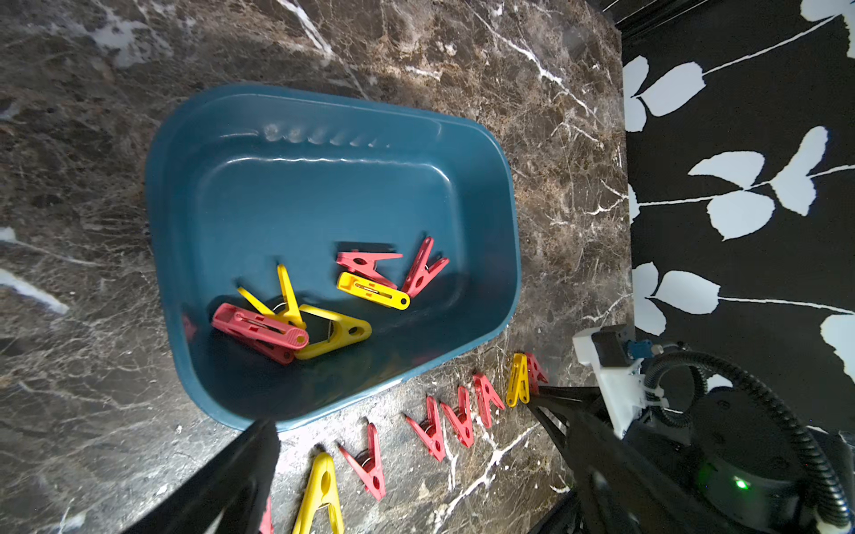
With y measured upward from the image's bottom edge, is the y of the red peg at pixel <369, 466> greater than the y of the red clothespin at pixel <423, 273>?
No
Were the red peg at pixel <369, 466> moved across to the gripper's other side, would it appear left of the gripper in the image?
No
If the photo is rotated 90 degrees clockwise, which ends up farther left: the red clothespin at pixel <423, 273> or the red peg at pixel <369, 466>?
The red peg
